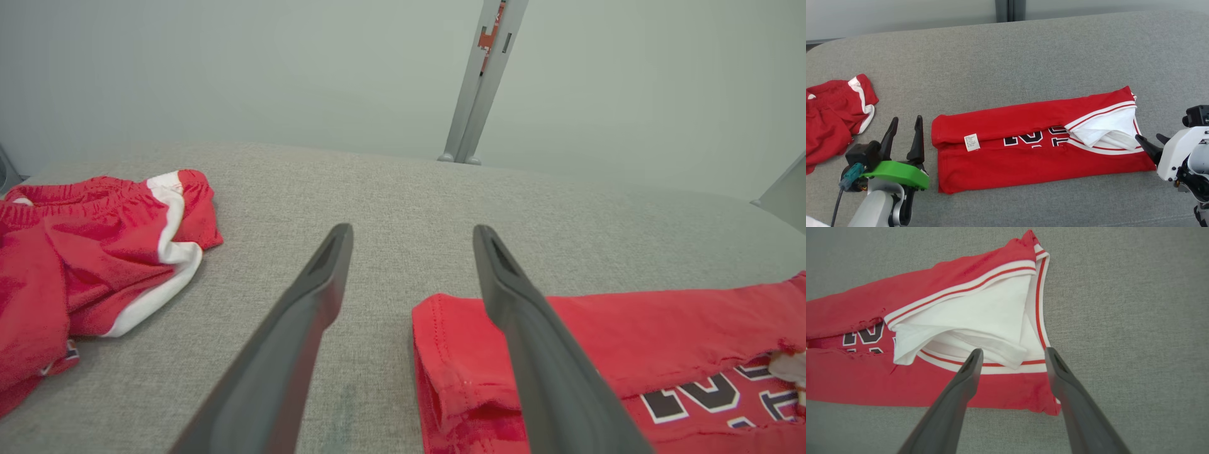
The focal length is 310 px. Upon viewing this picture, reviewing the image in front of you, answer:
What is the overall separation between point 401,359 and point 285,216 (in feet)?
0.500

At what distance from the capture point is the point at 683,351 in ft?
0.663

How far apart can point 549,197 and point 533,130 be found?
1.300 ft

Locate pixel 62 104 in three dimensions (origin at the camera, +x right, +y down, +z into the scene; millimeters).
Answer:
(-669, -223, 567)

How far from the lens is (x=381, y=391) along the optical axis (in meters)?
0.165

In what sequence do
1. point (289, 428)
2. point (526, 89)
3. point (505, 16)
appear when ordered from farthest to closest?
1. point (526, 89)
2. point (505, 16)
3. point (289, 428)

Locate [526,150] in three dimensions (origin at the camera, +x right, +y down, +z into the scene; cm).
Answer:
(29.5, -16.1, 72.9)

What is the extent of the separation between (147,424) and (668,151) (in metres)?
1.047

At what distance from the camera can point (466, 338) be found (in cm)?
16.2

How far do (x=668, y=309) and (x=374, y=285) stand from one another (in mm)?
219

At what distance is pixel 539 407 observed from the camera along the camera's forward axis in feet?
0.198

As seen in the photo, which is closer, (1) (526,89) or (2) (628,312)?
(2) (628,312)

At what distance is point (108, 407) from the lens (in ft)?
0.457

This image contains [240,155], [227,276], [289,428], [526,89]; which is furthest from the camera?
[526,89]

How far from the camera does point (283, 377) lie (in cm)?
6.1

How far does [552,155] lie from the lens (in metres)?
0.744

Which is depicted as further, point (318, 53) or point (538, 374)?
point (318, 53)

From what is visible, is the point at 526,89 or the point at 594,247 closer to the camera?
the point at 594,247

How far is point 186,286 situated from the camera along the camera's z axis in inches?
7.65

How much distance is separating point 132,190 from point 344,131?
474 mm

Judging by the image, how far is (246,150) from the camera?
0.351 m

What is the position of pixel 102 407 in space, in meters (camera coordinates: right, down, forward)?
(-0.144, 0.092, 0.139)

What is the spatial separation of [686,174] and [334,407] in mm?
1066
